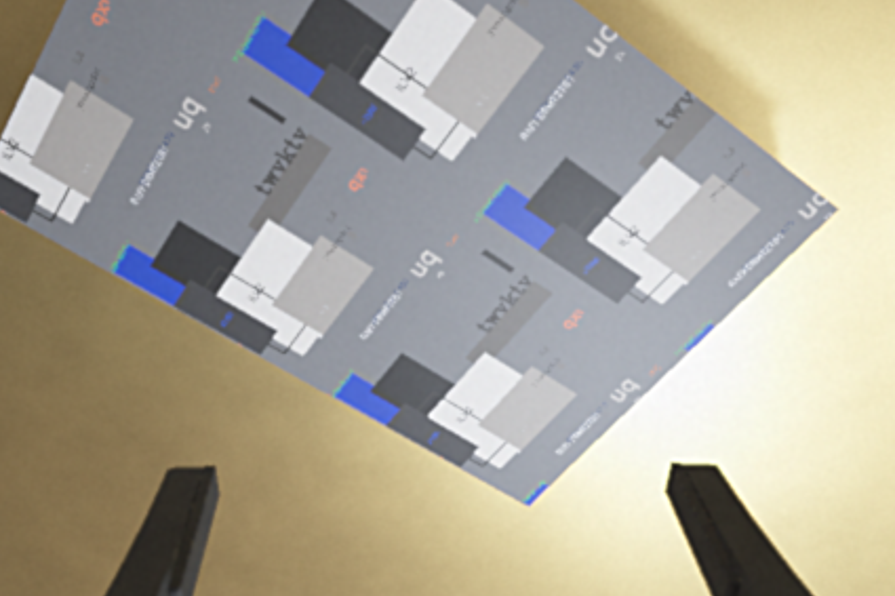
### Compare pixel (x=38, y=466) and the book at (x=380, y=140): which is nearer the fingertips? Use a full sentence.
Of pixel (x=38, y=466) and the book at (x=380, y=140), the manipulator's fingertips sit nearer to the book at (x=380, y=140).

